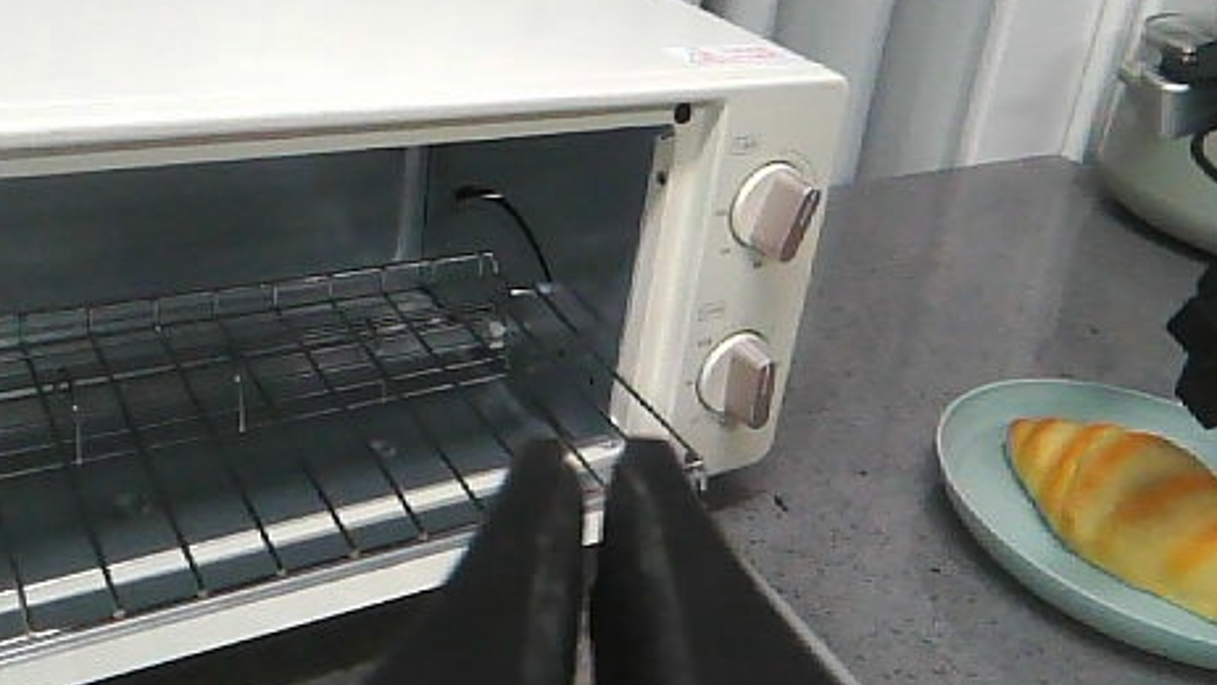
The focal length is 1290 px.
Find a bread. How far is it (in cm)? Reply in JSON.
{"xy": [1120, 493], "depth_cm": 56.9}
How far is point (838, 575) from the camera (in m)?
0.54
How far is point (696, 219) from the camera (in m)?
0.48
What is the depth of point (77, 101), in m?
0.36
